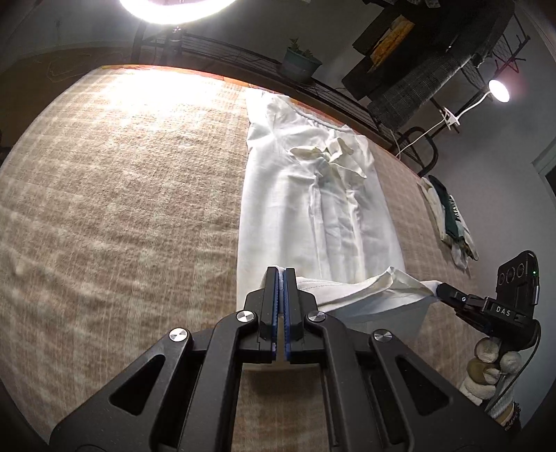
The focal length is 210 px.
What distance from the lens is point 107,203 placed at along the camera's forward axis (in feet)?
0.50

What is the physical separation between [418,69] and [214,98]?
0.70 meters

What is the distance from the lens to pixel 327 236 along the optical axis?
232mm

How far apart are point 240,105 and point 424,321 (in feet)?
1.44

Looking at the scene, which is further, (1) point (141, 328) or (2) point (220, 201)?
(2) point (220, 201)

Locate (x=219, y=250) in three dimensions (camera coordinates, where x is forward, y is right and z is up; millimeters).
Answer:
(174, -49, -24)

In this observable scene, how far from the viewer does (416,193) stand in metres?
0.44

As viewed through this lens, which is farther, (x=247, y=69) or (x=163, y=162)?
(x=247, y=69)

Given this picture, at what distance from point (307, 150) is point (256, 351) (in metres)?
0.25

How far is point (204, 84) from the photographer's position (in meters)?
0.29

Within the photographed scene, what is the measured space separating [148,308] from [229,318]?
98mm

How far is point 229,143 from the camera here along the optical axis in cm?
24.0

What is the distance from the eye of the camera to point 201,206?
0.610ft

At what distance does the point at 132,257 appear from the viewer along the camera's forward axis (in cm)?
14.4

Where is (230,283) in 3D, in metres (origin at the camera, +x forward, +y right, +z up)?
(0.165, -0.038, -0.050)

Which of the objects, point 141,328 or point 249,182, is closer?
point 141,328

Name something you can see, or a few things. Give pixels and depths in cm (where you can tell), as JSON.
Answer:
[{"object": "white garment", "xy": [313, 195], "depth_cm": 24.7}, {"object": "black metal rail", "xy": [243, 59]}, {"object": "potted plant", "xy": [299, 63], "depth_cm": 61.0}]

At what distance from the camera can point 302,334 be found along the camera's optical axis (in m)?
0.08
